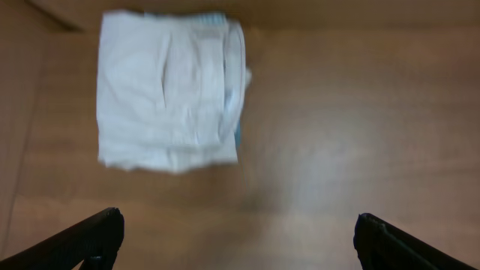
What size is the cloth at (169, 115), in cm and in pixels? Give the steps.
Actual span ≈ 27.0 cm
Opposite edges: (166, 170), (176, 17)
Span in the image = √((176 - 166)² + (170 - 17)²) = 153 px
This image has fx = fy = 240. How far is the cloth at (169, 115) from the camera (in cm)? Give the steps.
Distance from the camera = focal length × actual span / span in the image = 240 × 27.0 / 153 = 42.4 cm
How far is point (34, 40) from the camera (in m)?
0.527
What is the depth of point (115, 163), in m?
0.428
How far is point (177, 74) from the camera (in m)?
0.412
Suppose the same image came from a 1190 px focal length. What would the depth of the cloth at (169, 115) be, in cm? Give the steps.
Distance from the camera = focal length × actual span / span in the image = 1190 × 27.0 / 153 = 210.0 cm
